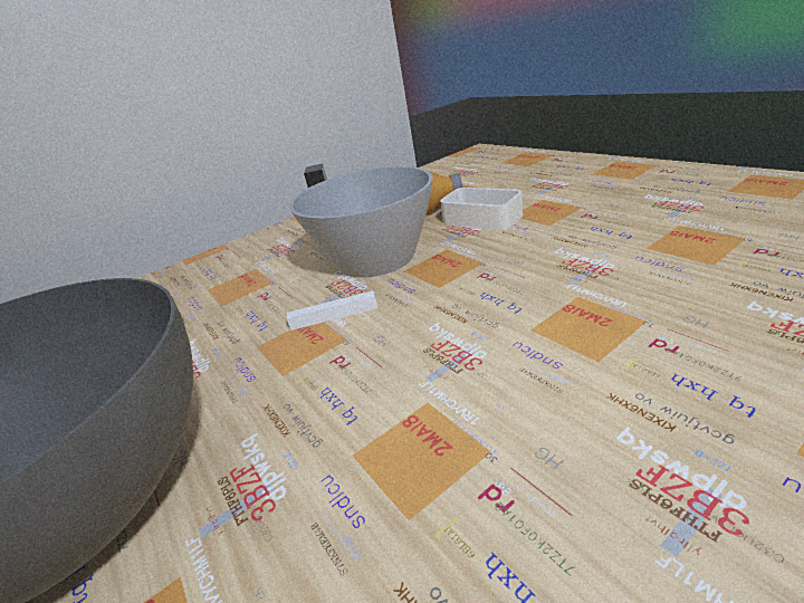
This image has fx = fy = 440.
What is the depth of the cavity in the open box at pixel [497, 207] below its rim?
27 mm.
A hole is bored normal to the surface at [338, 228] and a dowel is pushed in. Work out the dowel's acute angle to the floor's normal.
72°.
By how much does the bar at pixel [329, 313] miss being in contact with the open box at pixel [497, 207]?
189 mm.
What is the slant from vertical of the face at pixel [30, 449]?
49°.
